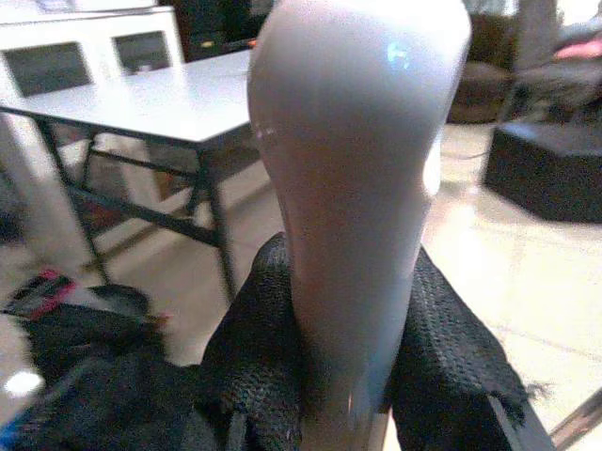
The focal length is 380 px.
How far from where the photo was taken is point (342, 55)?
5.5 centimetres

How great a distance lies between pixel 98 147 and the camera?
96.0 cm

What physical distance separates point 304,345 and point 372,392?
0.015m

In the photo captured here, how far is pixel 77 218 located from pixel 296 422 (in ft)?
3.893

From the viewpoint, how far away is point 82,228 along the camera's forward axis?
107.1cm

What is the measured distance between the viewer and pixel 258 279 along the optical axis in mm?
70

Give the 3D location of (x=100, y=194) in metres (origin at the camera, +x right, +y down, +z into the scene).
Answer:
(-0.510, -0.078, 0.952)

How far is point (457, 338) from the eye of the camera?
0.062m

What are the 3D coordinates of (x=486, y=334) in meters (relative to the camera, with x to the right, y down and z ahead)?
(0.031, 0.019, 0.066)

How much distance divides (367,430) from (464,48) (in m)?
0.072

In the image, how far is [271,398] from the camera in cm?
5.5

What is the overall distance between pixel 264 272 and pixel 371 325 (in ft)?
0.072

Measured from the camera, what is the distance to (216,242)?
0.731 m

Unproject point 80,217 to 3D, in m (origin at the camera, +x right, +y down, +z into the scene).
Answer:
(-0.621, -0.024, 1.056)

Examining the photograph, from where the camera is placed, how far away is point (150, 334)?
0.903 metres

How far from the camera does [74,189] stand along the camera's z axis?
0.990 metres

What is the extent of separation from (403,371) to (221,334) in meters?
0.032
